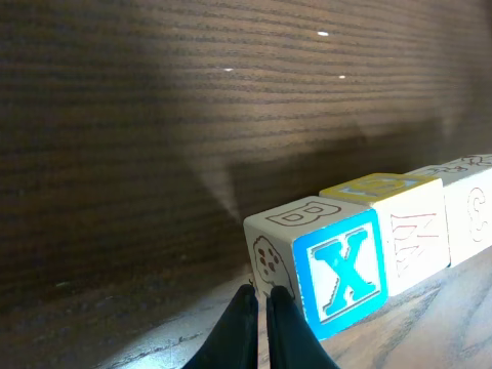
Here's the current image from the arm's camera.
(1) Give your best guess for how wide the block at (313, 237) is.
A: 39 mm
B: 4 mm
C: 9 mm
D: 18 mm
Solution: A
